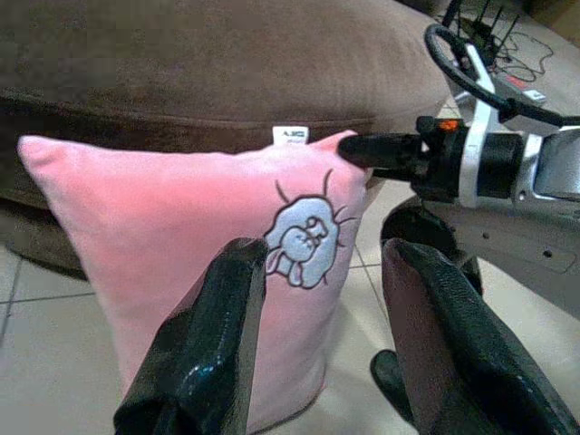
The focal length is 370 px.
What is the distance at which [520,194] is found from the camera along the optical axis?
243mm

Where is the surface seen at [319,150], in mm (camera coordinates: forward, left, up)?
(304, -20, 56)

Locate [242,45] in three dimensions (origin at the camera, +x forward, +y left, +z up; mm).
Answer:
(313, 45, 147)

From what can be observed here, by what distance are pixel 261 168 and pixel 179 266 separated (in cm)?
9.5

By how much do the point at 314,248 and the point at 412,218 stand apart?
0.13 metres

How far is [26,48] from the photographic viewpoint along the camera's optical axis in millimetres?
270

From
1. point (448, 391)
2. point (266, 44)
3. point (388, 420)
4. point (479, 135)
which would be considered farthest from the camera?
point (388, 420)

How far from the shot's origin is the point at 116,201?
0.25m

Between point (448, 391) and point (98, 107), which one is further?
point (98, 107)

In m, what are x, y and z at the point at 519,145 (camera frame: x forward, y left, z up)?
(0.241, -0.147, 0.048)

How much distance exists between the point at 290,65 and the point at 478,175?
0.594ft

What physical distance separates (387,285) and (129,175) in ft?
0.69

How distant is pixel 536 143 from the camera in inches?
9.25

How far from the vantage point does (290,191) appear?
27.9 cm

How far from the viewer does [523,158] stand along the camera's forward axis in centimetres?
23.8

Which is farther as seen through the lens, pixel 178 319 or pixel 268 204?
pixel 268 204

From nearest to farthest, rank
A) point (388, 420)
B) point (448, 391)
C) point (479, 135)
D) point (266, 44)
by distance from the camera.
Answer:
point (448, 391)
point (479, 135)
point (266, 44)
point (388, 420)

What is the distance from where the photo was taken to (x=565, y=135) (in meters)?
0.22

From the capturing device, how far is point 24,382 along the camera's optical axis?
1.501 feet

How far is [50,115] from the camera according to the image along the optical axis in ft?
0.96

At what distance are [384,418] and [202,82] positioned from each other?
1.743 feet

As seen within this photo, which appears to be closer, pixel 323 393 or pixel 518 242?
pixel 518 242
